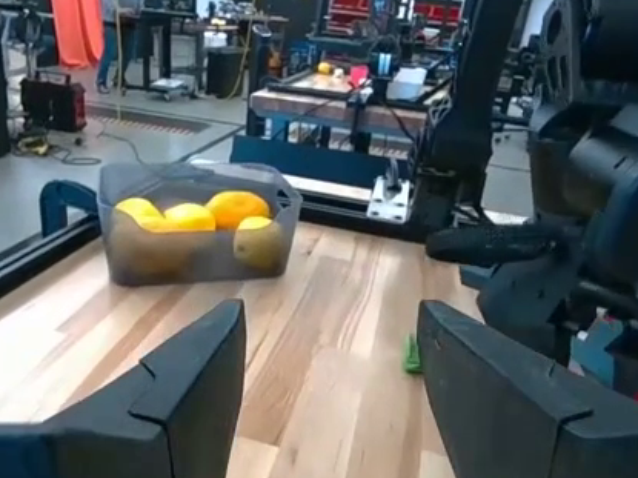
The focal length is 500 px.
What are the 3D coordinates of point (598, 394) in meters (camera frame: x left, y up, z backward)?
(-0.037, -0.021, -0.067)

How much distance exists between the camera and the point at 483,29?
1.668 ft

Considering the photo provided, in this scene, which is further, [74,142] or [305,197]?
[74,142]

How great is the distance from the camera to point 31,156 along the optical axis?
3456 millimetres

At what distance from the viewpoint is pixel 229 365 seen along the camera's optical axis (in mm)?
86

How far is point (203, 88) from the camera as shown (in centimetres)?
558.3

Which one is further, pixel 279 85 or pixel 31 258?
pixel 279 85

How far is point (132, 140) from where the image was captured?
161.01 inches

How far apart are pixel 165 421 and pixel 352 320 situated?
410 millimetres

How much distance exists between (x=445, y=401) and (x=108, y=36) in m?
5.538

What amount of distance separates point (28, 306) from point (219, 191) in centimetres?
26.4

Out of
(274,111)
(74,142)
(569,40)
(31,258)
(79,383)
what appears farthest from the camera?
(74,142)

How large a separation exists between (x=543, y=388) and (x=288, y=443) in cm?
27.7

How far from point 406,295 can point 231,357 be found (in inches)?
17.45

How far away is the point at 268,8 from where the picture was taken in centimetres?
501.4

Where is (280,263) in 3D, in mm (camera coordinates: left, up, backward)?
(40, -26, -517)

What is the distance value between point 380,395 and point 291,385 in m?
0.066

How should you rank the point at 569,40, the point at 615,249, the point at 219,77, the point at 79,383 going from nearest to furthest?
the point at 615,249
the point at 569,40
the point at 79,383
the point at 219,77

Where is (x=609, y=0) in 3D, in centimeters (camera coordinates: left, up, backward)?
(-14.7, 12.1, -25.9)

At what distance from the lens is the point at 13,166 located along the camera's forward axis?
3224mm

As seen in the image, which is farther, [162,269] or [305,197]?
[305,197]

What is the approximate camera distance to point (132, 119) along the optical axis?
4744mm

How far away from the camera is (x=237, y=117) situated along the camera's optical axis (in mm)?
5124
